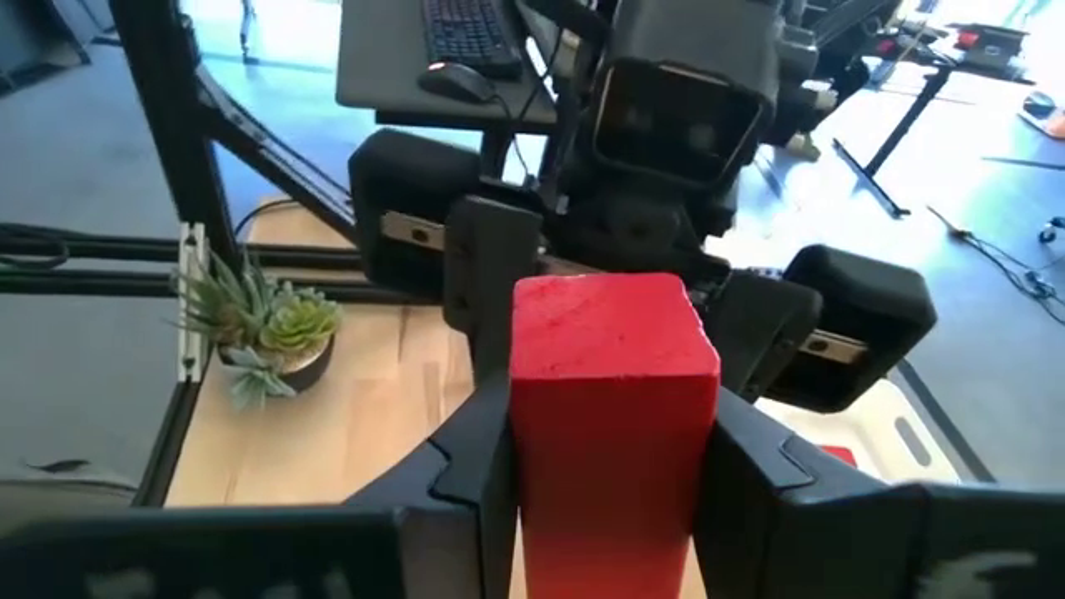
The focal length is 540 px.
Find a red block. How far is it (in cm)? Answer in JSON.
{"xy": [616, 366], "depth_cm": 7.4}
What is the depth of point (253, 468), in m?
0.481
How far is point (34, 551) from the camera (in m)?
0.035
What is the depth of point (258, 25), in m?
2.953
